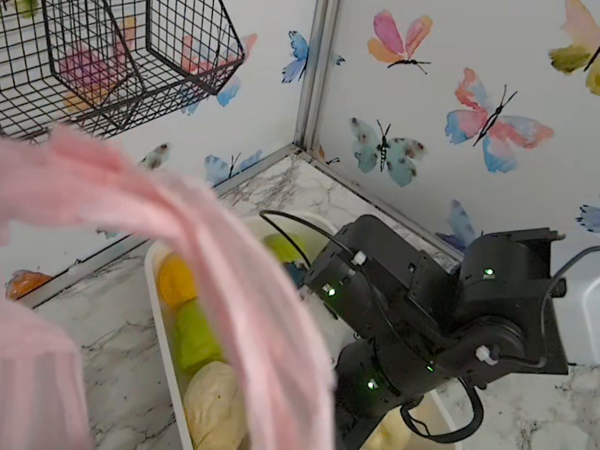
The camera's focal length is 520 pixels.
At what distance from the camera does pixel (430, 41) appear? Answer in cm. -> 74.9 cm
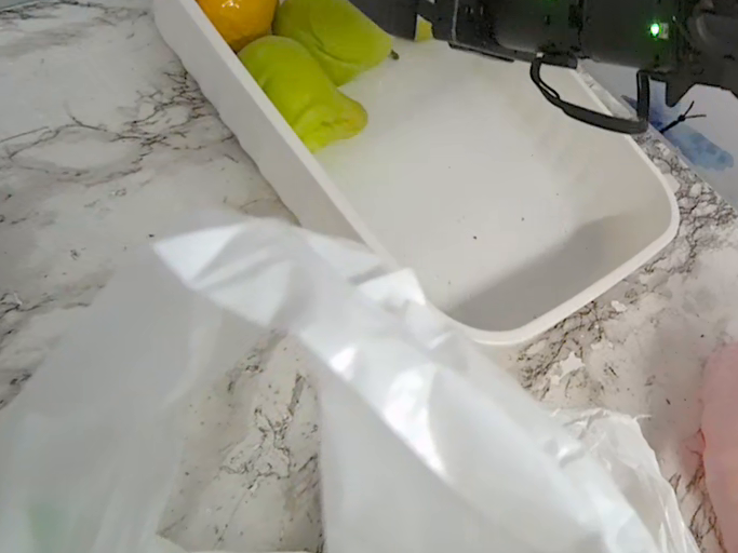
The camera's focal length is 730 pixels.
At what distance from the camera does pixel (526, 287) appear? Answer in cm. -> 51.2 cm
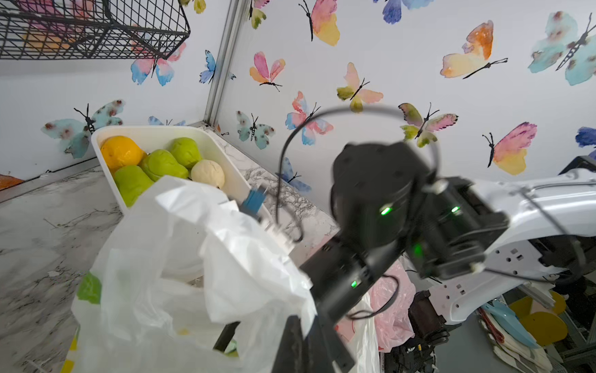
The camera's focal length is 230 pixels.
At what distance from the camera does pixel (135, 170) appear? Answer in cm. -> 43.1 cm
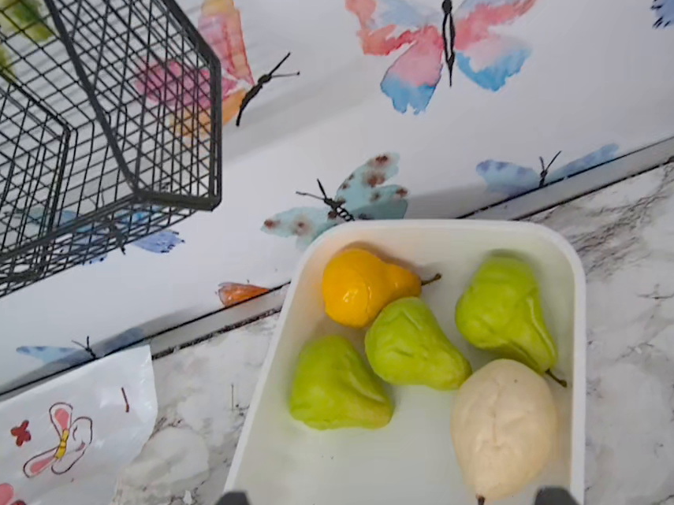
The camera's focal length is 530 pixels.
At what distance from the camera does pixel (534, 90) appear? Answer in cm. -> 42.7 cm
